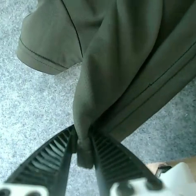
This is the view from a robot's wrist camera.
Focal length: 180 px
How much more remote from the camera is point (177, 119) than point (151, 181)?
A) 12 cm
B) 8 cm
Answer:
A
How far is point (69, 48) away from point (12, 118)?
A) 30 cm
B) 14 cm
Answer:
B
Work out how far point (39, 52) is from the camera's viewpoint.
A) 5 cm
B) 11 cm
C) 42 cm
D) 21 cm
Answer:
D
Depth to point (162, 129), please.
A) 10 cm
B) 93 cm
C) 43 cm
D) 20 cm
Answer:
D
